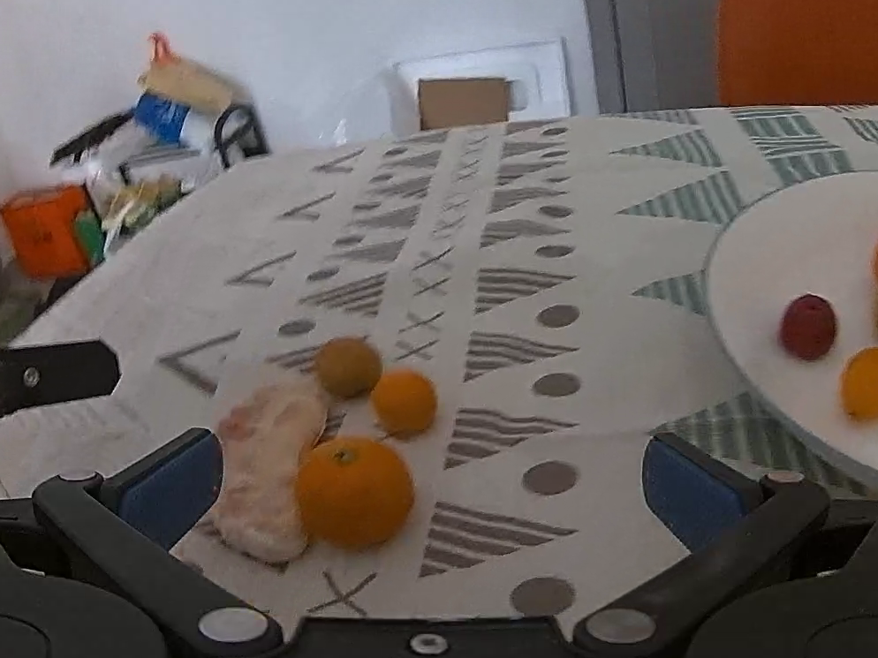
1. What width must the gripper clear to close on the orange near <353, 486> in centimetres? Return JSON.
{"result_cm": 3.8}
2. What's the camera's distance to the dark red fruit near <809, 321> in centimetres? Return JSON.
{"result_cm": 21.9}
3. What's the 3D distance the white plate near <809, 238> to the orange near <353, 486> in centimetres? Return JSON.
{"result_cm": 21.8}
